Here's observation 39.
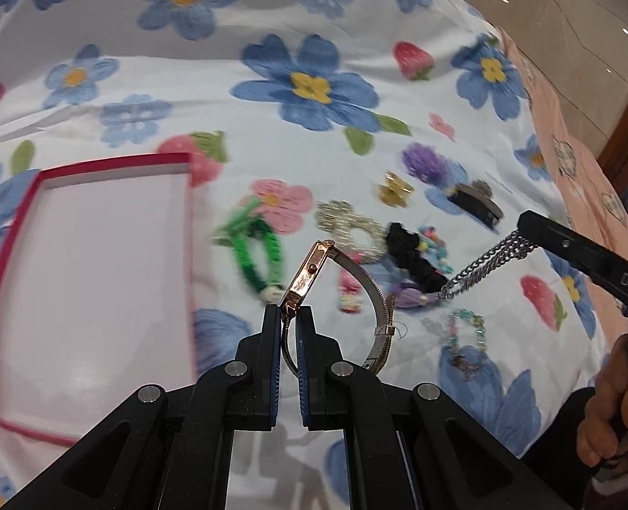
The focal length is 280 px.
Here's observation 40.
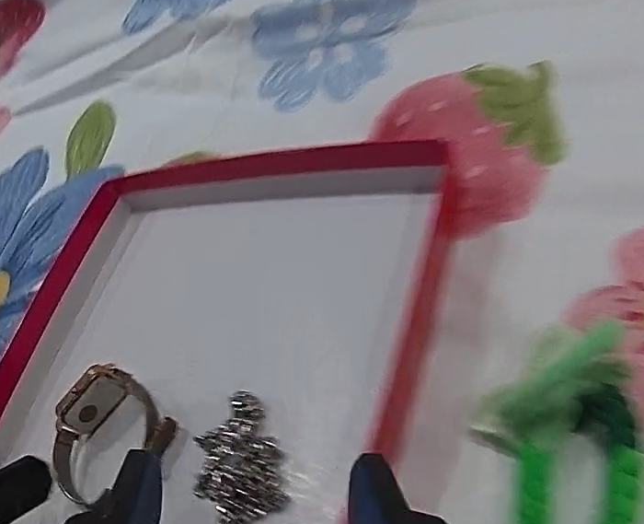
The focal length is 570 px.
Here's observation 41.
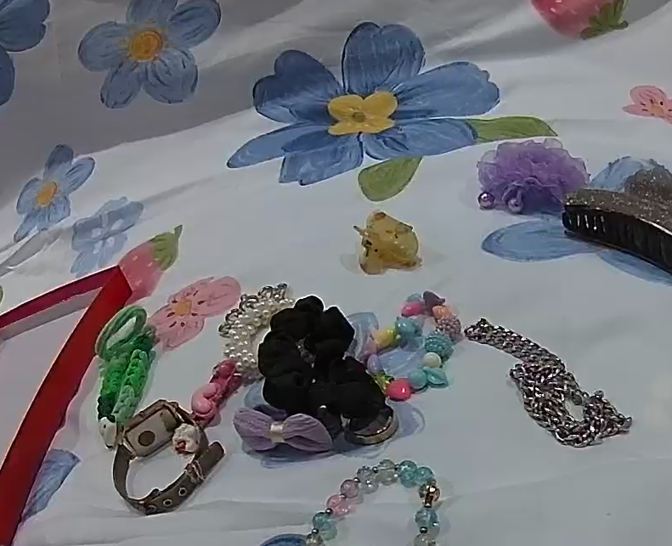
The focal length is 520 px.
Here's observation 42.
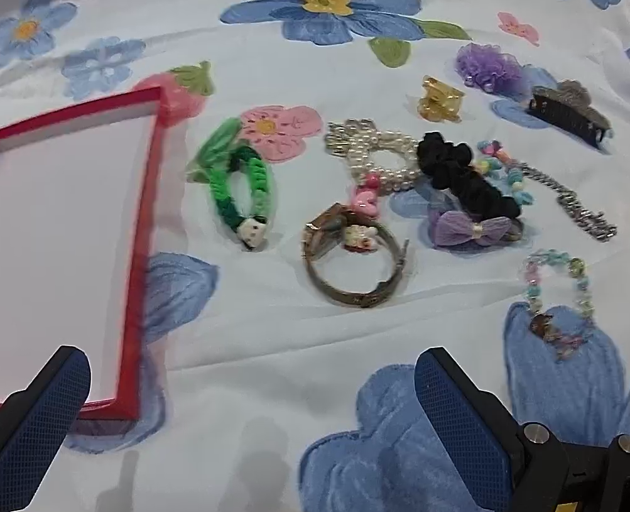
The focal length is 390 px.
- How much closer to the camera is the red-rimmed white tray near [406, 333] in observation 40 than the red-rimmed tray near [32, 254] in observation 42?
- 45 mm
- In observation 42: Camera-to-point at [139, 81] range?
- 358 mm
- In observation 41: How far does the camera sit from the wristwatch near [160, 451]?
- 268 mm
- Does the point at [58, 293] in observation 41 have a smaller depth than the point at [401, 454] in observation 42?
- no
